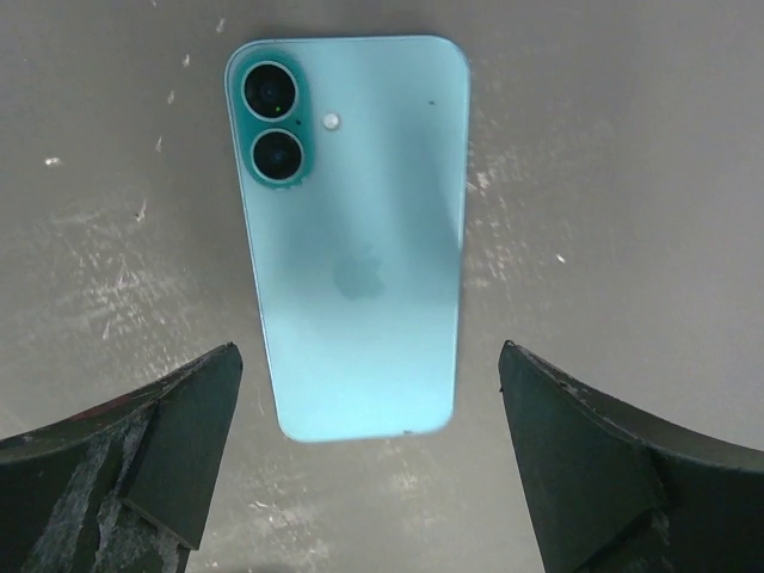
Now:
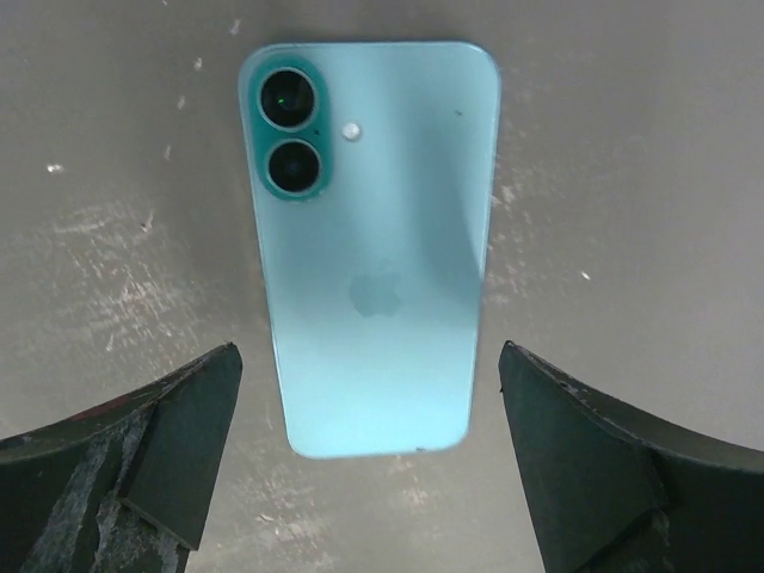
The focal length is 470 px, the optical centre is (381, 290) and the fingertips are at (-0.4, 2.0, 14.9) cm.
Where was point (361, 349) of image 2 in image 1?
[348, 332]
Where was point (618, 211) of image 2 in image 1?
[589, 196]
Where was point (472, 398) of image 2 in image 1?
[455, 380]
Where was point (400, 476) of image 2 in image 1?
[390, 461]
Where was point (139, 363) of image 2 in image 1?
[134, 350]
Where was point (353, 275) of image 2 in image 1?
[338, 259]
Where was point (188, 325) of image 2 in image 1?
[180, 312]
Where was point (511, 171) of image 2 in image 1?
[484, 158]
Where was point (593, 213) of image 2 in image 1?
[565, 197]
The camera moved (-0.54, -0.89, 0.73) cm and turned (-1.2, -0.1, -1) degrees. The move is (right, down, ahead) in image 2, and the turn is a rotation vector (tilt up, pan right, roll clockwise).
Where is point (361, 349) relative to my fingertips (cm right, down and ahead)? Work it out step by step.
In image 1: (348, 332)
Lens distortion: small
Corrected for the turn = (348, 332) rotated by (1.2, 0.1, 1) degrees = (348, 322)
Shift in y = 322 − 349 = -27 px
Pixels from centre = 322 − 290 = 32 px
Depth = (focal length × move down − pixels from centre × move ahead) / shift = (470 × (-0.89) − 32 × 0.73) / (-27) = (-418.3 − 23.36) / (-27) = -441.66 / (-27) = 16.4 cm
Right of the camera = (x − centre x) × depth / focal length = (361 − 381) × 16.4 / 470 = -0.7 cm
Down from the camera = (y − centre y) × depth / focal length = (349 − 290) × 16.4 / 470 = 2.1 cm
From the fingertips = (right, down, depth) − fingertips = (-0.7, 2.1, 16.4) − (-0.4, 2.0, 14.9) = (-0.3, 0.1, 1.5) cm
Would closing now pinch that exact spot? maybe
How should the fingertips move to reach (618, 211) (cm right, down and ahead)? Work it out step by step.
In image 1: (589, 196)
Lens distortion: small
Corrected for the turn = (589, 196) rotated by (1.2, 0.1, 1) degrees = (593, 189)
Shift in x = 593 − 618 = -25 px
Pixels from centre = 593 − 381 = 212 px
Depth = (focal length × move right − pixels from centre × move ahead) / shift = (470 × (-0.54) − 212 × 0.73) / (-25) = (-253.8 − 154.76) / (-25) = -408.56 / (-25) = 16.3 cm
Right of the camera = (x − centre x) × depth / focal length = (618 − 381) × 16.3 / 470 = 8.2 cm
Down from the camera = (y − centre y) × depth / focal length = (211 − 290) × 16.3 / 470 = -2.7 cm
From the fingertips = (right, down, depth) − fingertips = (8.2, -2.7, 16.3) − (-0.4, 2.0, 14.9) = (8.6, -4.7, 1.4) cm
Would closing now pinch that exact spot? no
